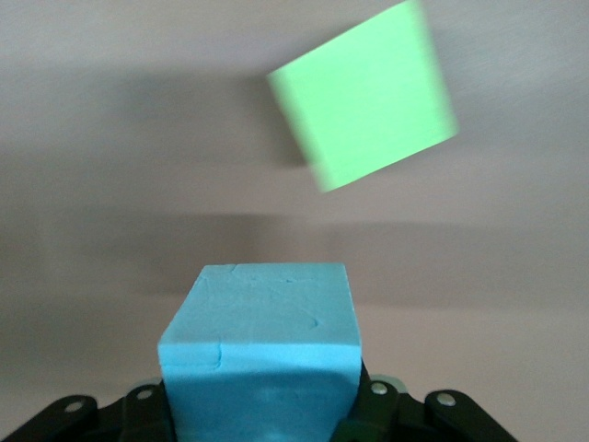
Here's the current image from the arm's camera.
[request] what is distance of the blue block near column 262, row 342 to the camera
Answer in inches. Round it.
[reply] around 4 in
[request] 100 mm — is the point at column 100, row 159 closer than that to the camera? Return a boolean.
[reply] false
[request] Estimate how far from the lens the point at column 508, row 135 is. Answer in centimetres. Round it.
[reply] around 21 cm
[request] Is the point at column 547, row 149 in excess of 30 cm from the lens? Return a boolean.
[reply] false
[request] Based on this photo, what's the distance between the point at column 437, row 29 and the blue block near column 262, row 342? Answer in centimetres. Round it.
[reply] around 19 cm
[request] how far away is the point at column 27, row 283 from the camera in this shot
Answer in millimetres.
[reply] around 272 mm
